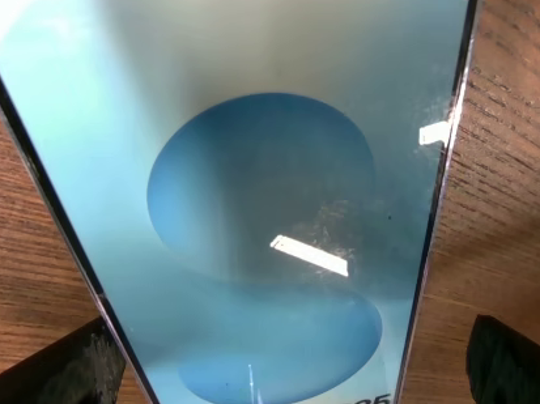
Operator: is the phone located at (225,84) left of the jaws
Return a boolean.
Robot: True
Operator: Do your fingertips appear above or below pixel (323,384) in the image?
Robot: Above
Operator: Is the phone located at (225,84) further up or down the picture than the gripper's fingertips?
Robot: Up
